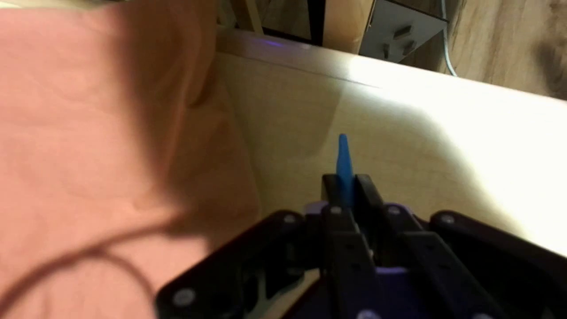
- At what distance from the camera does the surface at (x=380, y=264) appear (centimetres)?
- 13 cm
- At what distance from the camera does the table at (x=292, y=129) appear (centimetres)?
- 25 cm
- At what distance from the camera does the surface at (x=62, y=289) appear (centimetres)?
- 22 cm
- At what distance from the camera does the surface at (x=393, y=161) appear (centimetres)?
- 24 cm
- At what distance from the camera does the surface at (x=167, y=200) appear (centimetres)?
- 22 cm
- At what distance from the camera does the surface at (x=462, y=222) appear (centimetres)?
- 12 cm
